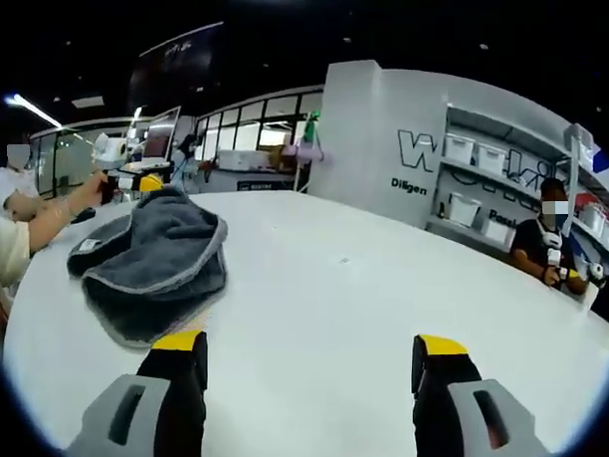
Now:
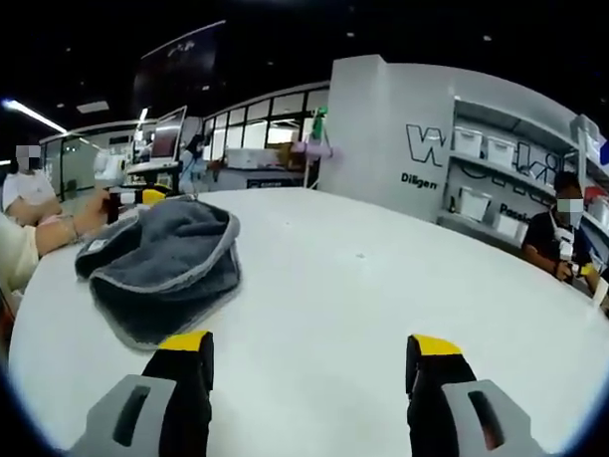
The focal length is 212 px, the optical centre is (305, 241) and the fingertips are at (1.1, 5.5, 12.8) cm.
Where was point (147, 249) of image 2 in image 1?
[138, 250]
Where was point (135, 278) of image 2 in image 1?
[126, 278]
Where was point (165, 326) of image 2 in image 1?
[155, 324]
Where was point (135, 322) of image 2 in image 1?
[126, 320]
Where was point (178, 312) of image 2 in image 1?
[167, 311]
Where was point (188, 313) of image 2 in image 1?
[176, 312]
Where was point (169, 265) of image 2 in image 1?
[159, 266]
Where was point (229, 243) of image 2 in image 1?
[216, 246]
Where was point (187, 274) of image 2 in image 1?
[176, 276]
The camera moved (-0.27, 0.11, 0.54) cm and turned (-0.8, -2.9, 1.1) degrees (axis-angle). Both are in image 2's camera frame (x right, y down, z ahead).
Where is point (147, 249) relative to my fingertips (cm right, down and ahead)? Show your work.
Match in image 1: (138, 250)
Lens distortion: too large to triangulate
Depth ≈ 20.5 cm
Right of the camera ≈ -19.3 cm
Down from the camera ≈ 1.0 cm
From the fingertips = (right, down, depth) - fingertips = (-19.3, 1.0, 20.5) - (1.1, 5.5, 12.8) = (-20.4, -4.5, 7.7) cm
Between the fingers? no
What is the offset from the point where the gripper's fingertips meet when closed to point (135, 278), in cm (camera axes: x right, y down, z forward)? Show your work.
Match in image 1: (126, 278)
Lens distortion: too large to triangulate
Depth ≈ 16.3 cm
Right of the camera ≈ -17.5 cm
Down from the camera ≈ 3.8 cm
From the fingertips = (right, down, depth) - fingertips = (-17.5, 3.8, 16.3) - (1.1, 5.5, 12.8) = (-18.6, -1.7, 3.5) cm
Between the fingers? no
